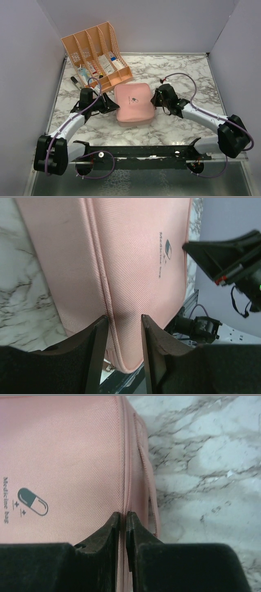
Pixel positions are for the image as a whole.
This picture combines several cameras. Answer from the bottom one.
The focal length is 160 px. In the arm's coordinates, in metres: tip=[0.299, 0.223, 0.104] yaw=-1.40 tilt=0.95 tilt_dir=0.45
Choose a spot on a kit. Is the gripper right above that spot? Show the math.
Kit: pixel (69, 456)
Spot straight below the gripper: (146, 508)
Gap right in the picture ≈ -0.053 m
Gap up in the picture ≈ 0.056 m
Picture right, in the arm's axes = (cos(yaw), sin(yaw)) = (cos(-1.40), sin(-1.40)) = (0.170, -0.985)
Picture up, in the arm's axes = (-sin(yaw), cos(yaw)) = (0.985, 0.170)
Move = gap right * picture right + gap up * picture up = -0.053 * (0.170, -0.985) + 0.056 * (0.985, 0.170) = (0.046, 0.062) m
New position = tip + move = (0.299, 0.223) + (0.046, 0.062) = (0.345, 0.285) m
Distance to move = sqrt(0.046^2 + 0.062^2) = 0.077 m
Lined up (within 0.02 m)? 0.077 >= 0.02, so no
